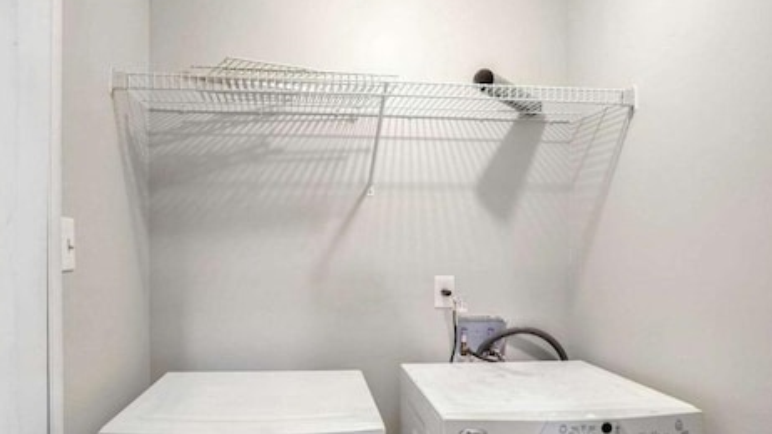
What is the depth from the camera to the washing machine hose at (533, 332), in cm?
181.5
